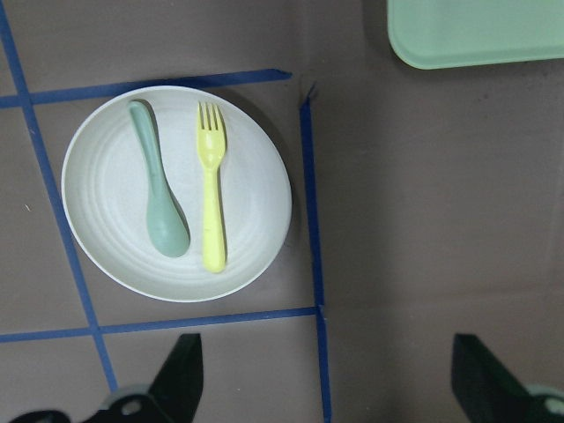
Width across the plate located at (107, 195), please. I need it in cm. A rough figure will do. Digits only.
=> 20
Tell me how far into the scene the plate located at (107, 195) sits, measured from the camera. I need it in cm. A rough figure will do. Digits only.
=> 39
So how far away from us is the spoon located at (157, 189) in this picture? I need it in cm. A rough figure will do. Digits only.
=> 38
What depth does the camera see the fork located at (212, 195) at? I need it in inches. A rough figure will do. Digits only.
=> 15
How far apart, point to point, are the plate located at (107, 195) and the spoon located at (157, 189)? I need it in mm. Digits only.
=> 51
